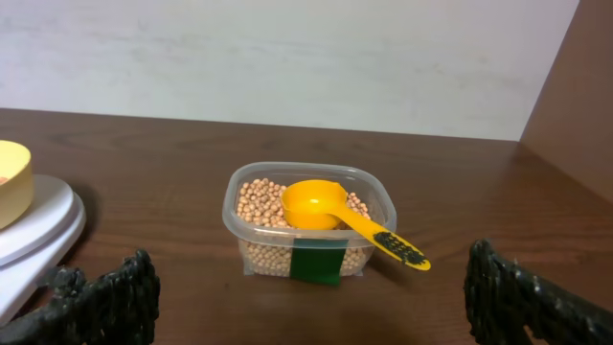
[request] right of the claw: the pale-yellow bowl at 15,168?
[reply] no
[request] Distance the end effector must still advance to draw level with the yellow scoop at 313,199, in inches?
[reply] 7.7 inches more.
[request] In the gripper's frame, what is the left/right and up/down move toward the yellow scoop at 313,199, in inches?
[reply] Aligning the claw with the yellow scoop at 313,199 in the end effector's frame takes 0.3 inches right and 3.3 inches down.
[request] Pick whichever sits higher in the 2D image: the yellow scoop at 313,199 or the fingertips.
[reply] In the 2D image, the yellow scoop at 313,199 appears higher than the fingertips.
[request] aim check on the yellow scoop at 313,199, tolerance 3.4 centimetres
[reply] no
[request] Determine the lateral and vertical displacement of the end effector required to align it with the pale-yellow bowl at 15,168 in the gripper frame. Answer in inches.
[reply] Move the gripper 10.6 inches left and 1.8 inches down.
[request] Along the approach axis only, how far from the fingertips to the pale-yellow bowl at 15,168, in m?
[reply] 0.188 metres from the fingertips.
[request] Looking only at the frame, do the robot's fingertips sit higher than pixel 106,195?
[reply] No.
